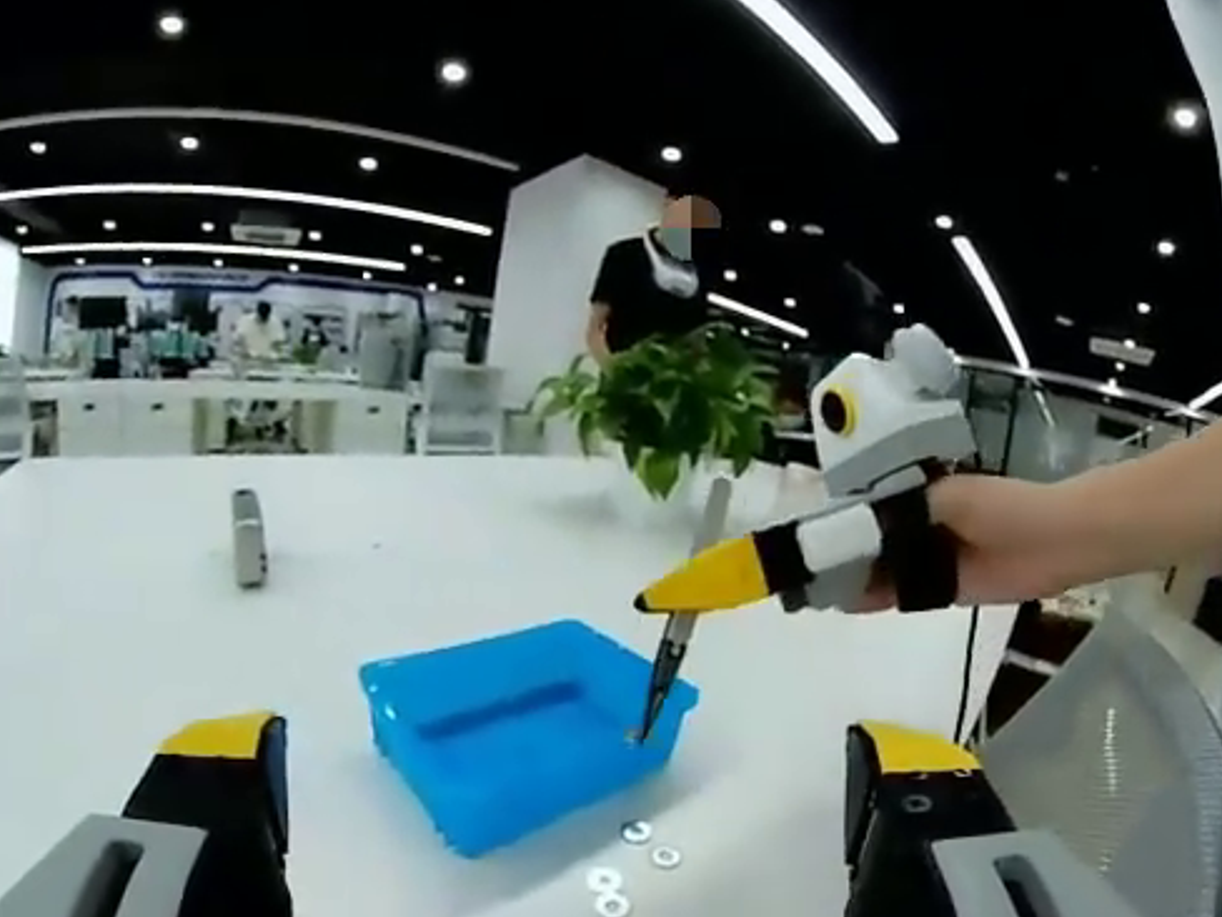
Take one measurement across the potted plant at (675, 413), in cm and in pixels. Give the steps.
True span: about 31.8 cm
Endpoints: (579, 437), (769, 391)
Span in the image = sqrt((769 - 579)^2 + (437 - 391)^2) = 195 px
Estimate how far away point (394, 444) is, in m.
2.728
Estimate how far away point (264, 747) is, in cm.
8.0
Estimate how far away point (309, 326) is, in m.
4.669
